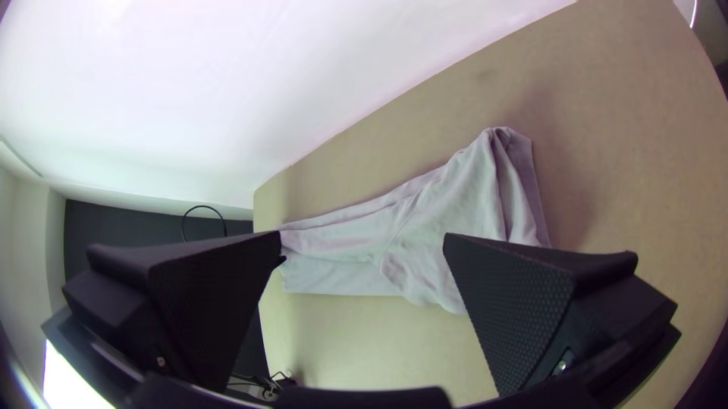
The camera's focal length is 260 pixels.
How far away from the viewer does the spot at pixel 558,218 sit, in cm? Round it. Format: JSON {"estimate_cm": 20}
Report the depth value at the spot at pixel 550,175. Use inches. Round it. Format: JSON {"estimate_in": 8}
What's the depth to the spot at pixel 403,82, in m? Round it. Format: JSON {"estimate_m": 0.40}
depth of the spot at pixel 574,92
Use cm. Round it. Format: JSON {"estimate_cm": 20}
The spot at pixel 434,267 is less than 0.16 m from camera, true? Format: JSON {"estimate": false}
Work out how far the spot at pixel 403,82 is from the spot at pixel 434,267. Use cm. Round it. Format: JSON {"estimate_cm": 28}
